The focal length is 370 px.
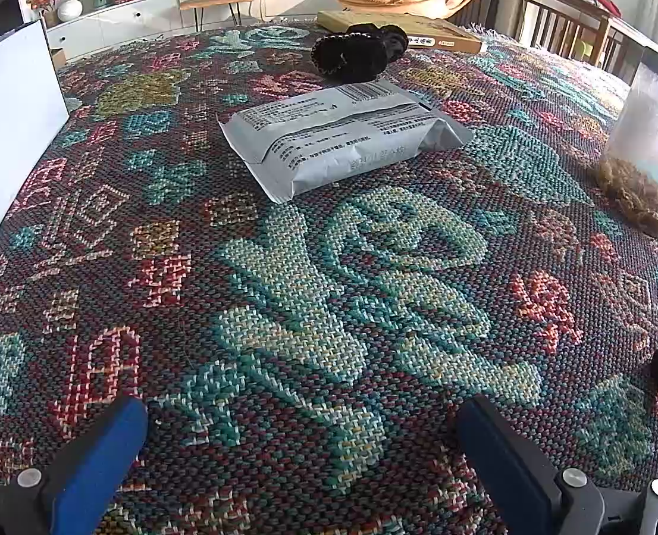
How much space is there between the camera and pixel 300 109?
189 millimetres

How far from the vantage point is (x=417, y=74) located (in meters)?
0.302

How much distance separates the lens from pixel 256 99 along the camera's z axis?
0.797ft

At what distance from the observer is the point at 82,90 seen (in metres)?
0.282

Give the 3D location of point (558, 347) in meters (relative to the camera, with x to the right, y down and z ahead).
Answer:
(0.096, 0.031, 0.128)

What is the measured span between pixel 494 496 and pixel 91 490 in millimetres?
103

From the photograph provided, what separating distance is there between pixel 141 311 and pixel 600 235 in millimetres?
244

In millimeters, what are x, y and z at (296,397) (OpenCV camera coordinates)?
(-10, 41, 110)

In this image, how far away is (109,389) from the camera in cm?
10.5

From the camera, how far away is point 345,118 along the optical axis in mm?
179

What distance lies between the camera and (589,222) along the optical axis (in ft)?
0.601

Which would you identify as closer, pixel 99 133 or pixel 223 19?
pixel 99 133

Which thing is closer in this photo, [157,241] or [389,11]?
[157,241]

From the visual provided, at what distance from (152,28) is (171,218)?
270.6 cm

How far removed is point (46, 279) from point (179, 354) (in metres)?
0.083

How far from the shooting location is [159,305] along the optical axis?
12.8 centimetres

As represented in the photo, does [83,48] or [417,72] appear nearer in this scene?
[417,72]

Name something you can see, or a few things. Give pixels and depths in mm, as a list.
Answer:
- packet (342, 134): 167 mm
- tablecloth (295, 301): 134 mm
- flat box (438, 36): 365 mm
